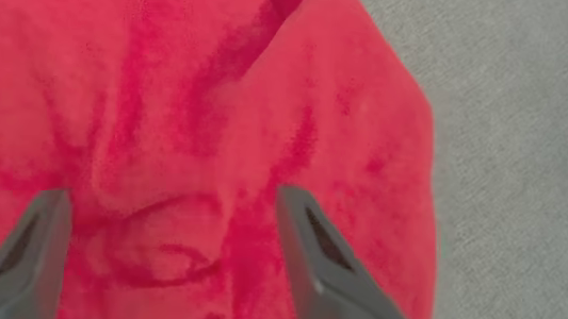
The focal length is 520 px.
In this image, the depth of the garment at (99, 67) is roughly 13.2 centimeters.
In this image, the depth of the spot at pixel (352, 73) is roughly 16.9 centimeters.
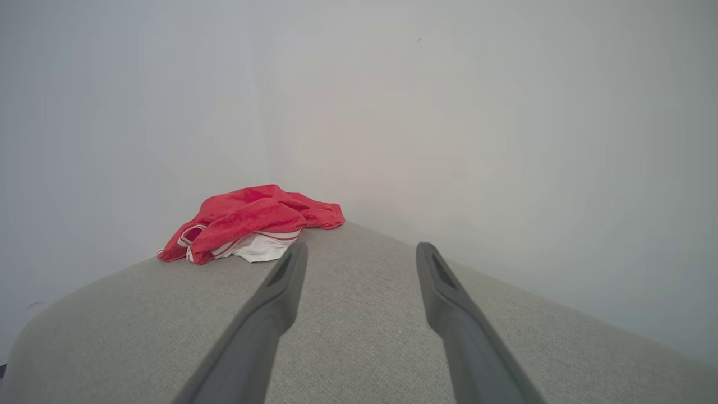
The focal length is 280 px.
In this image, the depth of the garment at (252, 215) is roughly 42.4 centimeters.
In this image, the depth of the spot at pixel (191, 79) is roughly 76.5 centimeters.
